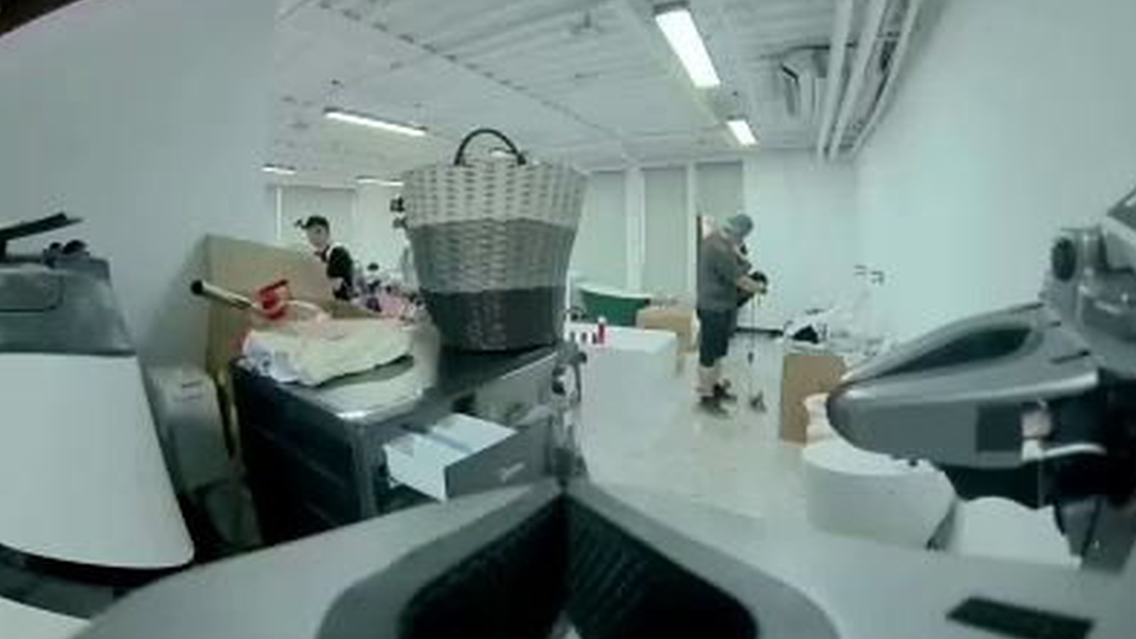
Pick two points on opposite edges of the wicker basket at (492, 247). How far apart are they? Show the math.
Actual span ≈ 36.4 cm
Edges: (409, 229), (568, 256)
Apparent span = sqrt((568 - 409)^2 + (256 - 229)^2) = 161 px
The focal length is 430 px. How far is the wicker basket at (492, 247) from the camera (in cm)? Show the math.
Distance from the camera = focal length * actual span / apparent span = 430 * 36.4 / 161 = 97.2 cm
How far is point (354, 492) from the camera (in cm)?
54.4
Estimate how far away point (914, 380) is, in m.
0.14
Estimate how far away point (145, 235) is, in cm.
127.1
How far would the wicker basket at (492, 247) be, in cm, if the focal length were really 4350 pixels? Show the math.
Distance from the camera = focal length * actual span / apparent span = 4350 * 36.4 / 161 = 983.5 cm
